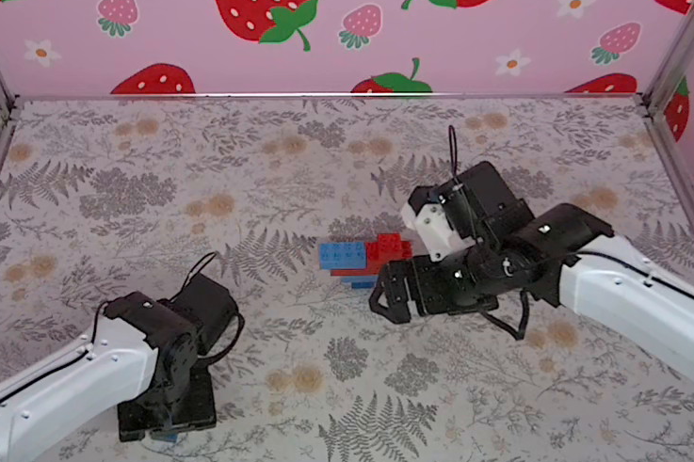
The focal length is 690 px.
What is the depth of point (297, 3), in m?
1.126
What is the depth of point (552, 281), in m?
0.581
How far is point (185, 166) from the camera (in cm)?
114.2
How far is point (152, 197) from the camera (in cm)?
110.3
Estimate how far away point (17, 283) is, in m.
0.999
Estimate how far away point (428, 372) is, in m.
0.914
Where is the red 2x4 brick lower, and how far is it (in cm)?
(391, 248), 92.4 cm
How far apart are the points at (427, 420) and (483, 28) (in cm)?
64.4
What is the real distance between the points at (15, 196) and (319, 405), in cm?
58.7
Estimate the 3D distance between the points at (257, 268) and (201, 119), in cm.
32.2
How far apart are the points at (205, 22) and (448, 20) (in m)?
0.406
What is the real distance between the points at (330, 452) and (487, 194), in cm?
40.3
